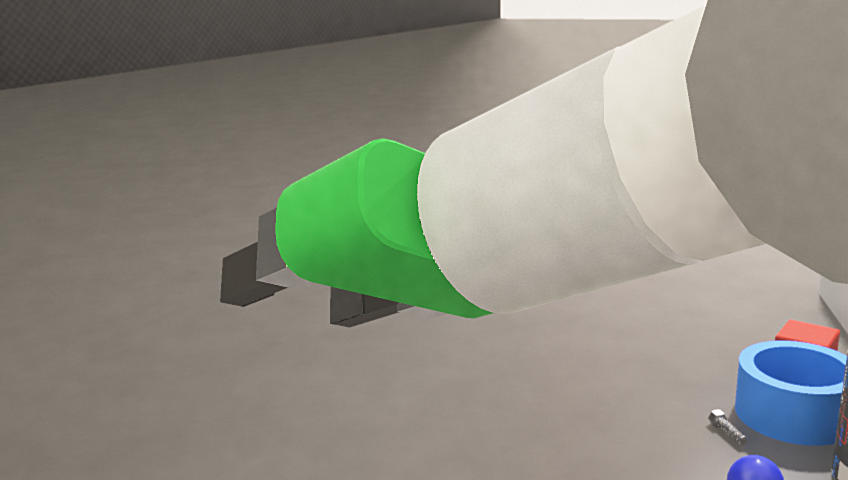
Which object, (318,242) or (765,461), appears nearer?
(318,242)

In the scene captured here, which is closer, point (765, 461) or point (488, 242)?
point (488, 242)

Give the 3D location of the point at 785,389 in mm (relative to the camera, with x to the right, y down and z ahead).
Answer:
(296, 123, 682)

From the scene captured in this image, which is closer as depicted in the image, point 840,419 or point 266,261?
point 266,261

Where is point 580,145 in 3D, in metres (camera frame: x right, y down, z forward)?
(0.045, -0.027, 0.237)

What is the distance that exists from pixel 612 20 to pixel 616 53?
526.8 cm

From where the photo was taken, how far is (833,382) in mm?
737

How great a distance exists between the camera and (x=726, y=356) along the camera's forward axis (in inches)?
33.27

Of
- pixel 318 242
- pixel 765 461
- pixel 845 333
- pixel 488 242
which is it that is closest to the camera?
pixel 488 242

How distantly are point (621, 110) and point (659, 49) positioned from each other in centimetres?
1.9

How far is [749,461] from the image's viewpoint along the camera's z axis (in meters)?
0.603

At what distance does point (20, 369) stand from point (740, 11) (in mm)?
876

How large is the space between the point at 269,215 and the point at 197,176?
4.616ft

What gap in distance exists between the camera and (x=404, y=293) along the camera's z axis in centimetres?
32.5

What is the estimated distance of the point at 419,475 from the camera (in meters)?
0.669

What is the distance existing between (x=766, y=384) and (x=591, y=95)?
0.538m

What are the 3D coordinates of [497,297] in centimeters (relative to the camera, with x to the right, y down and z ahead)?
(2.5, 2.0, 28.2)

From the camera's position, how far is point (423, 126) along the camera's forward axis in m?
2.092

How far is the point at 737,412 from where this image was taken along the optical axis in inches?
29.03

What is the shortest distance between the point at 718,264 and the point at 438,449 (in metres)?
0.560

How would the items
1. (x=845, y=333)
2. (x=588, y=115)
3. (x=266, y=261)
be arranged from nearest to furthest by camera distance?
1. (x=588, y=115)
2. (x=266, y=261)
3. (x=845, y=333)

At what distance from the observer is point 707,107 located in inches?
7.46

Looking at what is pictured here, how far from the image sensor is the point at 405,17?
4.963 meters
